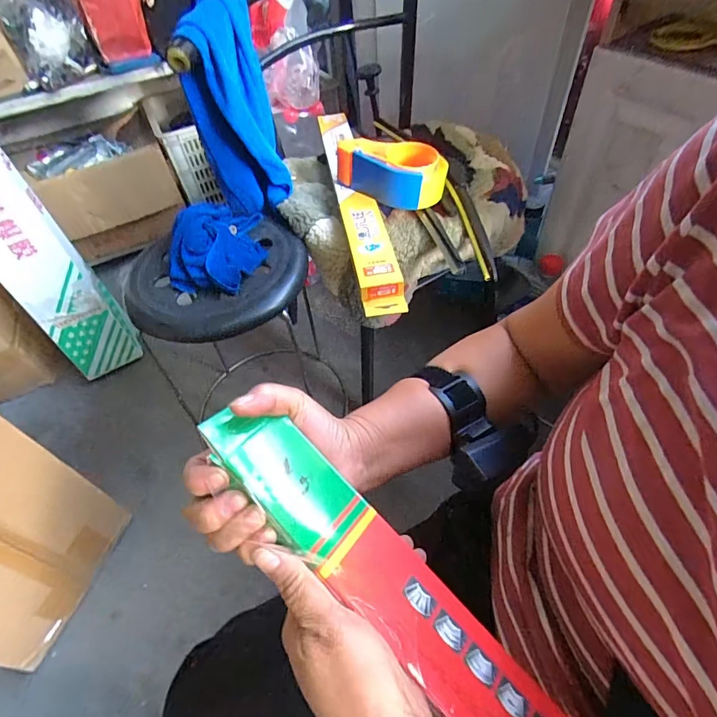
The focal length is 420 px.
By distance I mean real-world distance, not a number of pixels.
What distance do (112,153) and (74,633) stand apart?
111.7 centimetres

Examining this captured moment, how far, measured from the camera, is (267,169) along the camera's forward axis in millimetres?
680

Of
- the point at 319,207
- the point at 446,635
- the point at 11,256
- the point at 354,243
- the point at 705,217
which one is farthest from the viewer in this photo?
the point at 11,256

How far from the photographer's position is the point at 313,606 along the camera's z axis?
218mm

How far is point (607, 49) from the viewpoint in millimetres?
663

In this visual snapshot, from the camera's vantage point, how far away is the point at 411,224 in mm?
637

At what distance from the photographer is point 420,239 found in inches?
24.55

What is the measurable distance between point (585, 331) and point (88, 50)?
129.1 centimetres

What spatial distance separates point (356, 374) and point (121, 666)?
0.698 metres

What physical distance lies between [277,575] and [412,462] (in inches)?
5.13

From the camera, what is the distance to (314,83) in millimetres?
862

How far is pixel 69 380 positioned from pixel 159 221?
50.9 cm

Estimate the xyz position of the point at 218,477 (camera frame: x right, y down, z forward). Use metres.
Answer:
(-0.080, 0.068, 0.240)

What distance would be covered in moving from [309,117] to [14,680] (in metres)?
1.144

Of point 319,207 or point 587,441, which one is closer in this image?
point 587,441

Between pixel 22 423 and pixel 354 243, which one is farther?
pixel 22 423

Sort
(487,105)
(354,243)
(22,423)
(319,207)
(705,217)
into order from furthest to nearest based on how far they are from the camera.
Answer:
(487,105) → (22,423) → (319,207) → (354,243) → (705,217)

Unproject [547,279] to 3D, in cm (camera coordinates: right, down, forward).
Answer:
(41.3, -17.3, 93.1)

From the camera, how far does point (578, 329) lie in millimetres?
287

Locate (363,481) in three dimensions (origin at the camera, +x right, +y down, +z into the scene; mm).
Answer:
(3, 87, 299)

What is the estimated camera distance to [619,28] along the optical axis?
0.633 metres

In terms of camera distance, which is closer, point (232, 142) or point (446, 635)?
point (446, 635)

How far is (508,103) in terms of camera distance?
4.189ft
